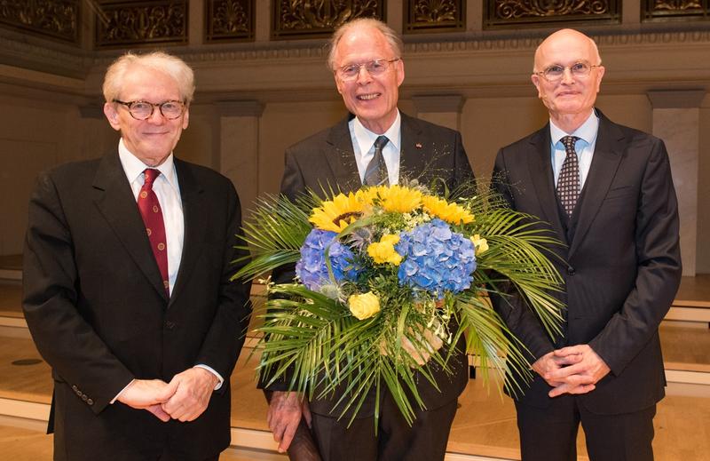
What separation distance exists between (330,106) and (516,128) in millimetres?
2567

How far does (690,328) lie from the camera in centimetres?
586

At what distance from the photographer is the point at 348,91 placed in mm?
2148

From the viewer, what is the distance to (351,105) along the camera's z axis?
2.15 m

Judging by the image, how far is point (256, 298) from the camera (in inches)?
73.2

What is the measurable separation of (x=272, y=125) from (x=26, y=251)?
330 inches

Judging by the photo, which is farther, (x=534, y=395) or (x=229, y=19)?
(x=229, y=19)

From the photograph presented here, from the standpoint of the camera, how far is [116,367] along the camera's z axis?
6.03ft

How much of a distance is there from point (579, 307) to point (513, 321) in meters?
0.20

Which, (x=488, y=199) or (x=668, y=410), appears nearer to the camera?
(x=488, y=199)

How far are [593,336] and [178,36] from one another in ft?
26.9

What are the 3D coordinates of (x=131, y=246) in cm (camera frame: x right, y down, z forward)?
(-60, 4, 189)

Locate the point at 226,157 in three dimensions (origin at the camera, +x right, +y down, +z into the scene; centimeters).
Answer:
(-180, -102, 993)

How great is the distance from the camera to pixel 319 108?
996cm

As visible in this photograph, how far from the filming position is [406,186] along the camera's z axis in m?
1.68

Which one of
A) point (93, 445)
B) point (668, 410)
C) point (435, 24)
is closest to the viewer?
point (93, 445)

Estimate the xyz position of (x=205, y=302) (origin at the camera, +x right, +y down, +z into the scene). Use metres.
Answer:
(-0.42, 0.20, 2.00)

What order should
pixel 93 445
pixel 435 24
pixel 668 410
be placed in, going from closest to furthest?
pixel 93 445 < pixel 668 410 < pixel 435 24

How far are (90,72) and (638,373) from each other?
8.98m

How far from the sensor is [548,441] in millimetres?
2086

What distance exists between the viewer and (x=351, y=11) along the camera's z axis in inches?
336

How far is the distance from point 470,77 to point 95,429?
6.81 meters

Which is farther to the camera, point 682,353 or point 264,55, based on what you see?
point 264,55
